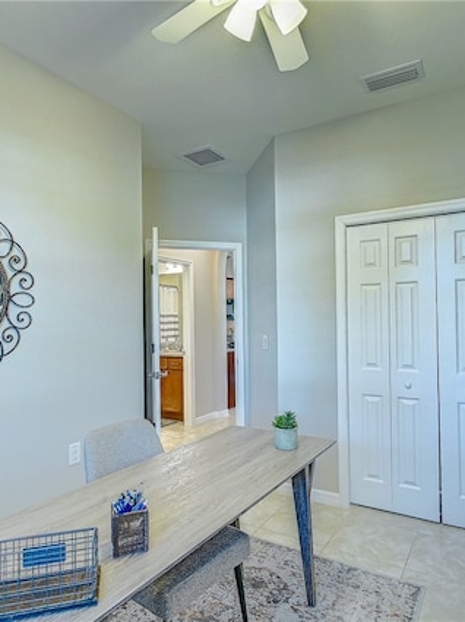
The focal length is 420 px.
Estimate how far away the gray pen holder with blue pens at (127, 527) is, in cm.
102.5
